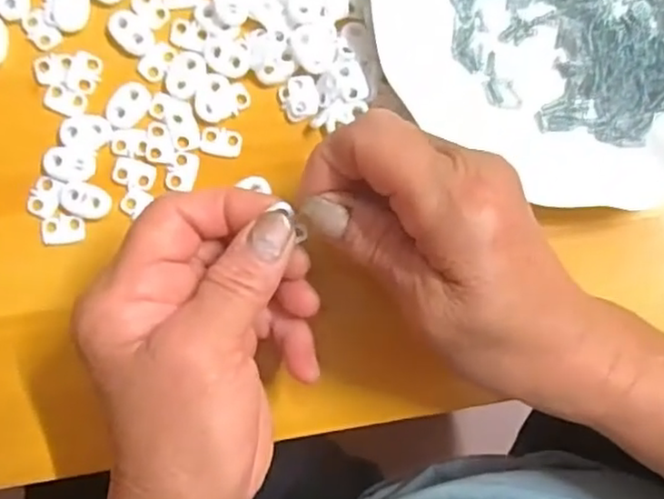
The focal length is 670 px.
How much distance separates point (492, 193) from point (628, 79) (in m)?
0.142

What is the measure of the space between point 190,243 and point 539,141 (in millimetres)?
166

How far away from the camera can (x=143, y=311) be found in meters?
0.237

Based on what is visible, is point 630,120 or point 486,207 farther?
point 630,120

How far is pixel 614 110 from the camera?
309 mm

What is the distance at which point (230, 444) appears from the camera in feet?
0.760

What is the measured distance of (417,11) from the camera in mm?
315

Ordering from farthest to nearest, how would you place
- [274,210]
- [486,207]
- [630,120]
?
[630,120] > [274,210] > [486,207]

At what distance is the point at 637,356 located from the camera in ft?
0.779

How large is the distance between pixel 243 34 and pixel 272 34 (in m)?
0.015

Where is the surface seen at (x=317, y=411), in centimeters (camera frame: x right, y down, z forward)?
(-0.5, 7.4, 30.7)

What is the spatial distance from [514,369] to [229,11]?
0.210 m

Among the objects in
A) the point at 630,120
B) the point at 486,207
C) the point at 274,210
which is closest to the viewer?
the point at 486,207

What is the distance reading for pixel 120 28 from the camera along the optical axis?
0.331m

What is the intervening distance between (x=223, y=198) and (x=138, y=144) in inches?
3.41

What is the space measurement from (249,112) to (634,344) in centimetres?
20.0

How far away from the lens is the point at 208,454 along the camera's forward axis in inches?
8.83

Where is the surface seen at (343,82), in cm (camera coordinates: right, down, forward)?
(0.7, -7.7, 31.8)

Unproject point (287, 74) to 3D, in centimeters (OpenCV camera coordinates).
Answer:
(-1.9, -8.1, 32.5)

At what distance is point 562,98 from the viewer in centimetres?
31.4

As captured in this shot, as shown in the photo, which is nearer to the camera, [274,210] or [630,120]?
[274,210]

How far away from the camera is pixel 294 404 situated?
307mm
